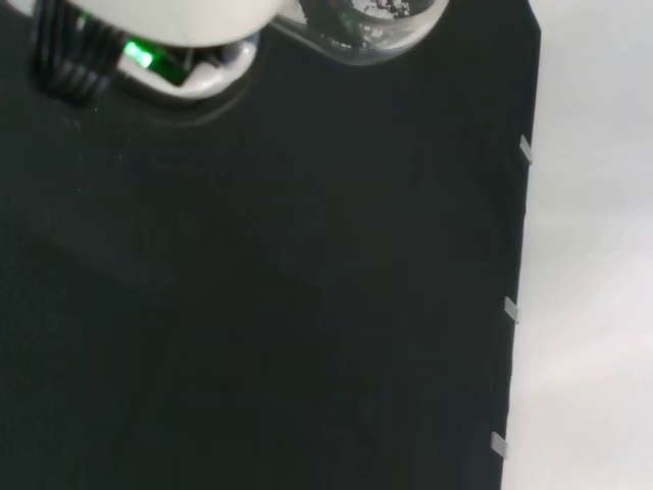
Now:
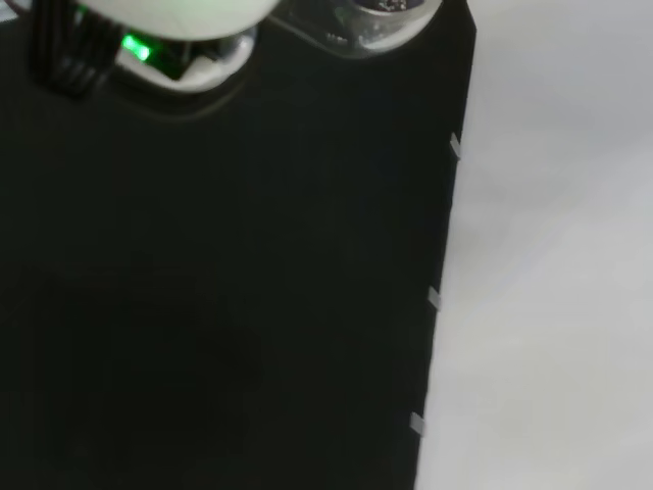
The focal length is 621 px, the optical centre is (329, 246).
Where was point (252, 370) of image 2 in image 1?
[317, 379]
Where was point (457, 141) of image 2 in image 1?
[527, 144]
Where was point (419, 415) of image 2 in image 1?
[501, 436]
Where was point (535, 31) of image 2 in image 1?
[605, 26]
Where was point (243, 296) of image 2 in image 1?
[304, 301]
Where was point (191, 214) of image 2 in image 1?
[247, 214]
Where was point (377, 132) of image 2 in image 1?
[440, 133]
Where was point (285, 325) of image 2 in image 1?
[350, 333]
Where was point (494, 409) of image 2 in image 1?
[585, 428]
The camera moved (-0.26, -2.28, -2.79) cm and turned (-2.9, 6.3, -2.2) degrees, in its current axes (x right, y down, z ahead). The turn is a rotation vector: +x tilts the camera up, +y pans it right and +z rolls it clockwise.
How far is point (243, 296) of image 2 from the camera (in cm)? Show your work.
Same point in image 1: (304, 301)
Lens distortion: small
Corrected for the turn = (304, 301) rotated by (2.9, -6.3, 2.2) degrees = (234, 268)
Parallax in y = 268 - 296 = -28 px
Pixels from centre = 268 - 246 = 22 px
Depth = (focal length * move down - pixels from centre * move ahead) / parallax = (621 * (-2.28) - 22 * (-2.79)) / (-28) = (-1415.88 - (-61.38)) / (-28) = -1354.5 / (-28) = 48.4 cm
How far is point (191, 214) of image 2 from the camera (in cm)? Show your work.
Same point in image 1: (247, 214)
Lens distortion: small
Corrected for the turn = (247, 214) rotated by (2.9, -6.3, 2.2) degrees = (178, 177)
Parallax in y = 177 - 214 = -37 px
Pixels from centre = 177 - 246 = -69 px
Depth = (focal length * move down - pixels from centre * move ahead) / parallax = (621 * (-2.28) - (-69) * (-2.79)) / (-37) = (-1415.88 - 192.51) / (-37) = -1608.39 / (-37) = 43.5 cm
